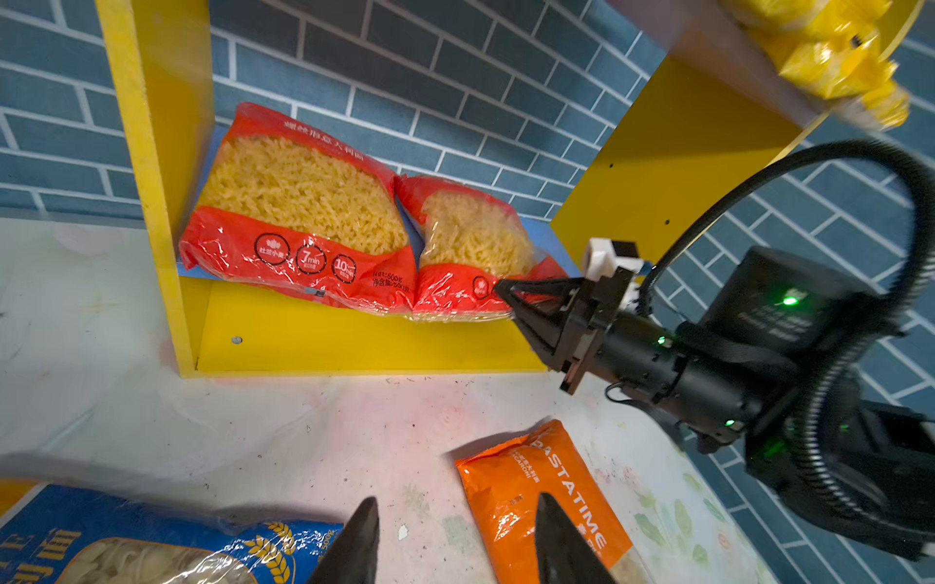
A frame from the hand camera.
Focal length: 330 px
Taking the orange bag near (537, 463) as reference, the blue pasta bag near (76, 536) appears on the left side in the photo.
In terms of distance from the viewer, the orange bag near (537, 463) is, compared with the blue pasta bag near (76, 536), farther.
best vertical move in the frame to get away from the blue pasta bag near (76, 536): up
